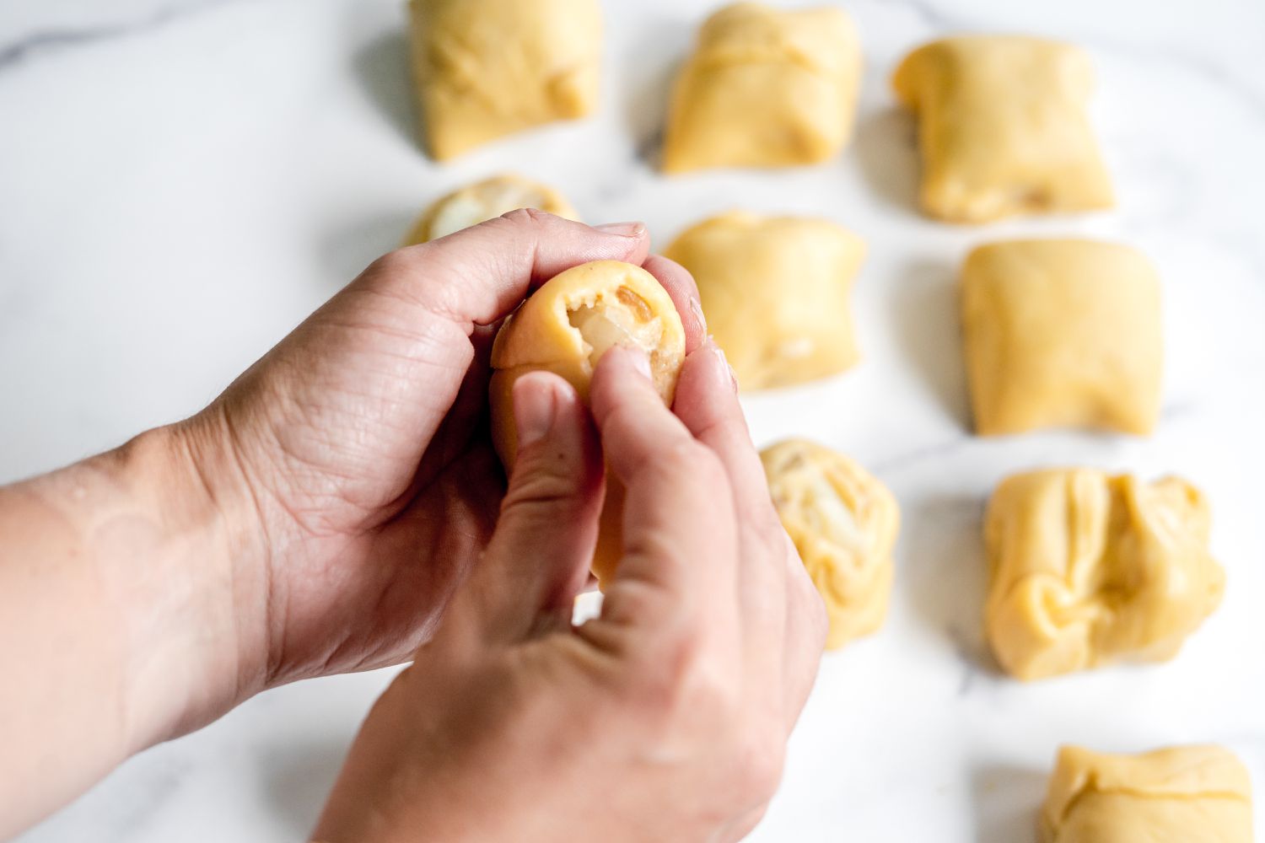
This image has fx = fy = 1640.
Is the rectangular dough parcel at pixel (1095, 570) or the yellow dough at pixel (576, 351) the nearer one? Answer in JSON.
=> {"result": "yellow dough"}
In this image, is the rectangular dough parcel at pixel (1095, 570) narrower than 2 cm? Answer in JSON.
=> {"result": false}
